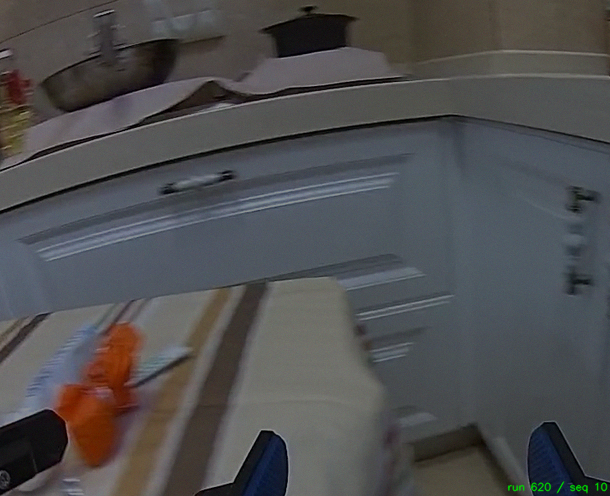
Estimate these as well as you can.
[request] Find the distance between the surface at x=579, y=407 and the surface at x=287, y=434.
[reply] They're about 440 mm apart.
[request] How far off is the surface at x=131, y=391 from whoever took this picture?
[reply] It's roughly 334 mm from the lens.
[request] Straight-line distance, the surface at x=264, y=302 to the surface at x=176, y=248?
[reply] Around 361 mm.
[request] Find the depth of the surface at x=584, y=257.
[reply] Its depth is about 476 mm.
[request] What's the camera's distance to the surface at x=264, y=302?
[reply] Roughly 468 mm.
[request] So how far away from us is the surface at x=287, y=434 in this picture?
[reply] About 274 mm from the camera.
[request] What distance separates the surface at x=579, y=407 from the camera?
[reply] About 530 mm.
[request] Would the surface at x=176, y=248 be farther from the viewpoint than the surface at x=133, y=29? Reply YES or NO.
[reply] NO
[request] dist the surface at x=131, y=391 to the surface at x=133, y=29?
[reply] Around 1066 mm, point to point.
